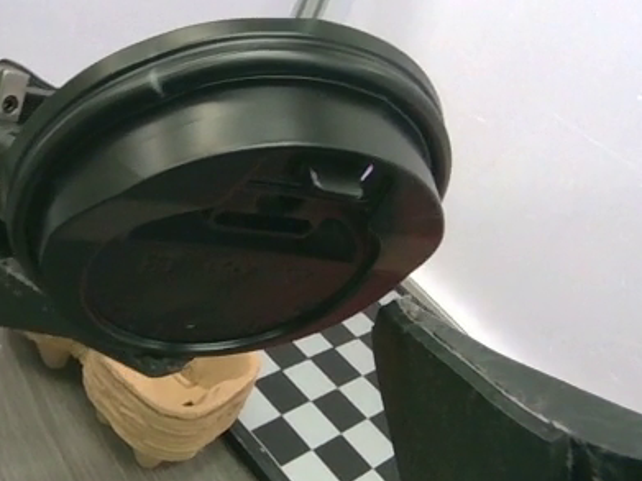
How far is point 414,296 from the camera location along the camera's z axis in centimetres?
83.6

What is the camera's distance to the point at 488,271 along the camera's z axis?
0.816 metres

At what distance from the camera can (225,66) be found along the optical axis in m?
0.110

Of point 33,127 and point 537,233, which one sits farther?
point 537,233

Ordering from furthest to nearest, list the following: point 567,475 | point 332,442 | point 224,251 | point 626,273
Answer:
point 626,273, point 332,442, point 224,251, point 567,475

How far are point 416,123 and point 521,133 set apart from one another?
0.674 metres

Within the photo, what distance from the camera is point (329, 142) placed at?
0.114 m

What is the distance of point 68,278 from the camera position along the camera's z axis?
132 mm

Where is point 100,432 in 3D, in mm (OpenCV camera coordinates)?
(-159, 140, 498)

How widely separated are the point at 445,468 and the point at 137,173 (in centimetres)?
6.6

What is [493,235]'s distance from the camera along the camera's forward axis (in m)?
0.809

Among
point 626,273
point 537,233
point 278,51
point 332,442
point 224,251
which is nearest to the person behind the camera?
point 278,51

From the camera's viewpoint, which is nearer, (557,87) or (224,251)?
(224,251)

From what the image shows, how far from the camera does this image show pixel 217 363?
0.511 meters

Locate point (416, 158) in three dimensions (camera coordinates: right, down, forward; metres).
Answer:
(0.016, -0.015, 0.130)

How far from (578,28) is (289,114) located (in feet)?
2.250

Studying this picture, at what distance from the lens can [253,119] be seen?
0.111m

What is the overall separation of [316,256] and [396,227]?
1.7cm

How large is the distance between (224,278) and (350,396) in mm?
490

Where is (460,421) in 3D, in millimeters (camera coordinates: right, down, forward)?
(20, 26, 108)

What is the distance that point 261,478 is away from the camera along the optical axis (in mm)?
520

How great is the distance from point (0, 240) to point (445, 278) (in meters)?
0.701

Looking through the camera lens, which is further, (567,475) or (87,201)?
(87,201)
